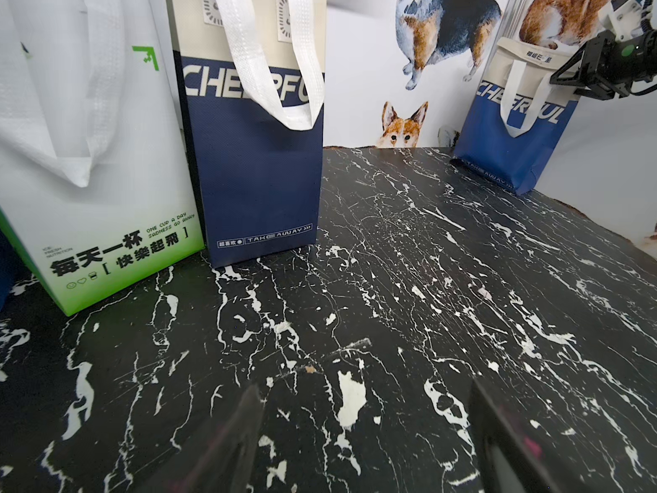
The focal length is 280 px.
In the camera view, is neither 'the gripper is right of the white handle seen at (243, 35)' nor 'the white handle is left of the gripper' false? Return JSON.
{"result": "yes"}

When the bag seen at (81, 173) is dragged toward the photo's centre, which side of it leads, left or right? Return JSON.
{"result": "right"}

